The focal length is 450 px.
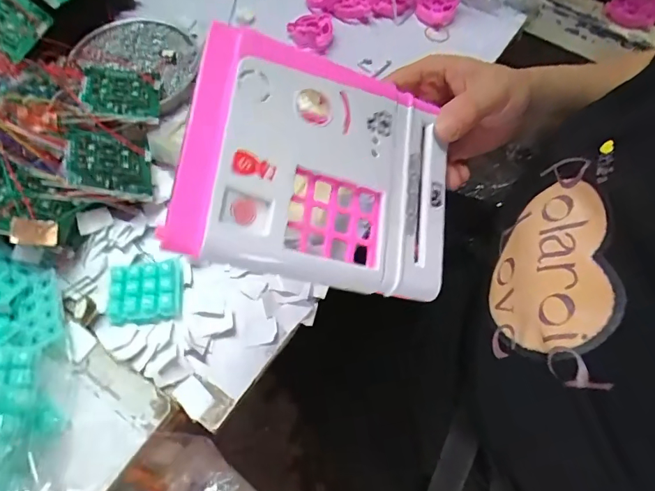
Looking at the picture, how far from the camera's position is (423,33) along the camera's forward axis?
0.568m

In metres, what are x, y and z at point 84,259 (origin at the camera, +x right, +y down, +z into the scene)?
(-0.210, 0.012, 0.384)

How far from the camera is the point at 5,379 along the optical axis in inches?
11.79

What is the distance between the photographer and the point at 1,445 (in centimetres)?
27.9

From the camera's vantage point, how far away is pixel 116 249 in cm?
39.5

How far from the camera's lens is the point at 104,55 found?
479 mm

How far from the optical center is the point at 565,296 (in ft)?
0.762

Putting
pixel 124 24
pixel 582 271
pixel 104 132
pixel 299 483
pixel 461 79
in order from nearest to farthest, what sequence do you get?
pixel 582 271, pixel 461 79, pixel 104 132, pixel 124 24, pixel 299 483

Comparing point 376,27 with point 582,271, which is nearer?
point 582,271

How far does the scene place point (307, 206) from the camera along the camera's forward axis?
0.246m

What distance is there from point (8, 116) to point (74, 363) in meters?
0.215

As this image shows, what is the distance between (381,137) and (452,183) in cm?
6.2

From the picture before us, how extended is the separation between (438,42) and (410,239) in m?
0.392

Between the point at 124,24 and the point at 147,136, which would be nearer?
the point at 147,136

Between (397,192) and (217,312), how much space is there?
0.623 ft

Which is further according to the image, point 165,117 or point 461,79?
point 165,117

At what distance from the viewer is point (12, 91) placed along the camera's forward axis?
0.374 metres

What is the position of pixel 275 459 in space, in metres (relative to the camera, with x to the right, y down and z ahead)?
(-0.109, 0.444, 0.948)

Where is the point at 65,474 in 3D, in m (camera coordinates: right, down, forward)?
(-0.174, 0.152, 0.300)

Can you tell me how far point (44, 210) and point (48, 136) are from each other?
70 mm

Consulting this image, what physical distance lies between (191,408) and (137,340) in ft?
0.227

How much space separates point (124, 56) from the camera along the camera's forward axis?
19.28 inches

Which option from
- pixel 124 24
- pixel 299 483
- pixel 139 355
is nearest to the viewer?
pixel 139 355
